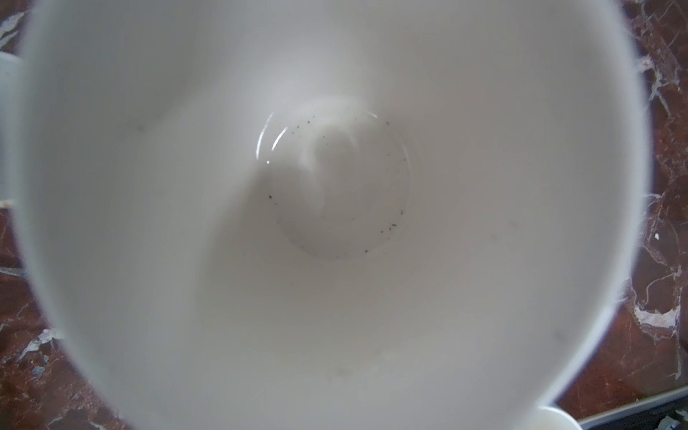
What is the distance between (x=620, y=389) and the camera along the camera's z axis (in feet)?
0.957

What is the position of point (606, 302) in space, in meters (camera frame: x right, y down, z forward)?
(0.036, 0.011, 0.033)

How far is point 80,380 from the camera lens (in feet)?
0.806

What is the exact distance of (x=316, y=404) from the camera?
0.054m

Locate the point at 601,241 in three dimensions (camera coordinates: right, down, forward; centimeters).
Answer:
(3.6, 0.4, 3.4)

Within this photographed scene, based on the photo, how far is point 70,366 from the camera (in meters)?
0.244

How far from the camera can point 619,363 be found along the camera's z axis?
292 mm

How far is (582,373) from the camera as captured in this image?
28.8 cm

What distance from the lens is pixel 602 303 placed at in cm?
3.3

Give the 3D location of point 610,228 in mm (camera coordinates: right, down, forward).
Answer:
(37, 2, 33)

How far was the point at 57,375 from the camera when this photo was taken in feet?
0.800

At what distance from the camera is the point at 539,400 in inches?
1.36
